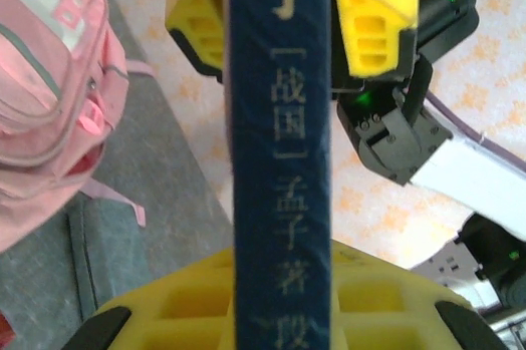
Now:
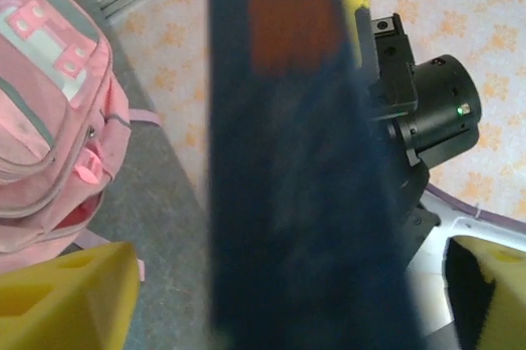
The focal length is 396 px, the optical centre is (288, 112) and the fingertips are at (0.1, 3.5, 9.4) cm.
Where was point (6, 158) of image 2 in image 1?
[18, 109]
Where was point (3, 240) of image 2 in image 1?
[19, 186]
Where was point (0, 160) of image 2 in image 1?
[12, 111]
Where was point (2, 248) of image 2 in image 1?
[19, 193]
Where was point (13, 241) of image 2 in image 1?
[28, 187]
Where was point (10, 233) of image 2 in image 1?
[25, 179]
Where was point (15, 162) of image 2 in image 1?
[26, 113]
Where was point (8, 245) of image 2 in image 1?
[24, 191]
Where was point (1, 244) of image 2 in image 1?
[18, 189]
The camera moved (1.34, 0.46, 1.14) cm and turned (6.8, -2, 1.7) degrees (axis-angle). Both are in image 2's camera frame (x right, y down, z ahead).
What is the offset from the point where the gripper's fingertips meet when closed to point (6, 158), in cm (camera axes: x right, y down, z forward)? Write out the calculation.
Same point in image 1: (18, 109)
Lens distortion: small
With the camera's turn undone = (18, 109) rotated by (-6.8, 2, -1.7) degrees = (37, 163)
Parallax in x = 37 - 6 = 31 px
Pixels from centre = 37 - 288 = -251 px
Depth = (focal length * move right - pixels from centre * move ahead) / parallax = (396 * 1.34 - (-251) * 1.14) / 31 = (530.64 - (-286.14)) / 31 = 816.78 / 31 = 26.3 cm
Right of the camera ~ -18.9 cm
Down from the camera ~ 3.2 cm
Offset = (right, down, depth) - fingertips = (-18.9, 3.2, 26.3) - (0.1, 3.5, 9.4) = (-19.0, -0.3, 16.9) cm
Between the fingers? no
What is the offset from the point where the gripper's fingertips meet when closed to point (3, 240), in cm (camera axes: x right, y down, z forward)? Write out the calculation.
Same point in image 1: (19, 186)
Lens distortion: small
With the camera's turn undone = (19, 186) rotated by (-6.8, 2, -1.7) degrees = (34, 242)
Parallax in x = 34 - 3 = 31 px
Pixels from centre = 34 - 288 = -254 px
Depth = (focal length * move right - pixels from centre * move ahead) / parallax = (396 * 1.34 - (-254) * 1.14) / 31 = (530.64 - (-289.56)) / 31 = 820.2 / 31 = 26.5 cm
Right of the camera ~ -19.3 cm
Down from the camera ~ 8.7 cm
Offset = (right, down, depth) - fingertips = (-19.3, 8.7, 26.5) - (0.1, 3.5, 9.4) = (-19.4, 5.2, 17.1) cm
Between the fingers? no
